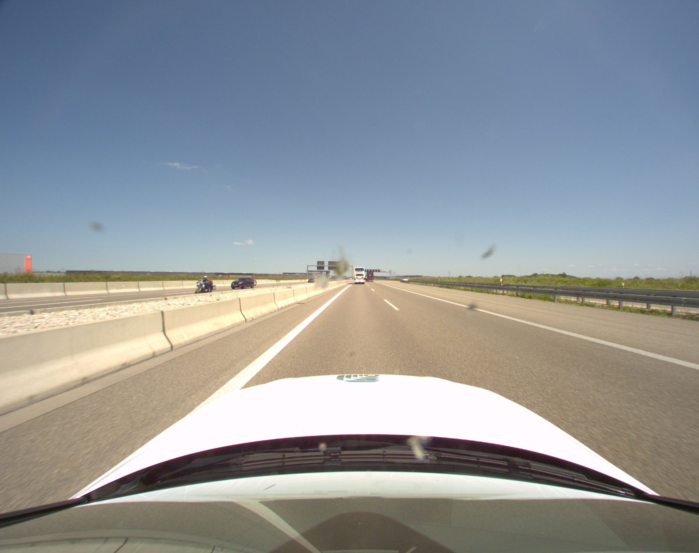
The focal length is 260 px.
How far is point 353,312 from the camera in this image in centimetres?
1136

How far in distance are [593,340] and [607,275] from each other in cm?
3341

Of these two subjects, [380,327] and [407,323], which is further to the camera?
[407,323]

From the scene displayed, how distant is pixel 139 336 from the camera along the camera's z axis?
199 inches

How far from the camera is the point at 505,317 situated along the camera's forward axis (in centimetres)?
969

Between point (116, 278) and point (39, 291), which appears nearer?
point (39, 291)

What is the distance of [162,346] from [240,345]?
147cm

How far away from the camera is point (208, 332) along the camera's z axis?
275 inches

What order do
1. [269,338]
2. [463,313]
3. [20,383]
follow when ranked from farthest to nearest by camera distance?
[463,313] > [269,338] > [20,383]

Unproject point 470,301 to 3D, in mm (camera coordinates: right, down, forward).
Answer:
(6956, 1572, 15698)

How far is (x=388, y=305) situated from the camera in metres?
14.1

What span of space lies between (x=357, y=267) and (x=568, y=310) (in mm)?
50596

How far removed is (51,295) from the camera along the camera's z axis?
20.9 m

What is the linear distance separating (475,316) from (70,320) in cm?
1108

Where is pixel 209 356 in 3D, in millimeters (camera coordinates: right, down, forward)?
(-2858, 1588, 5165)

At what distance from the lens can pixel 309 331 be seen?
24.4 ft

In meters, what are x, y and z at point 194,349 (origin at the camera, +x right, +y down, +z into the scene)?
(-3.52, 1.61, 5.75)

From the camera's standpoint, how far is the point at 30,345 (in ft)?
11.2

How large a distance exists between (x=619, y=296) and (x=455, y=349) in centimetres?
1168

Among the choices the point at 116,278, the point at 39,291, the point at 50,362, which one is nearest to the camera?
the point at 50,362

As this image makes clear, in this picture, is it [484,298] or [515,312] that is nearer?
[515,312]

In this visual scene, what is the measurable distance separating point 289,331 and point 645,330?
31.7 feet

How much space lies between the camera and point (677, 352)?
502 centimetres
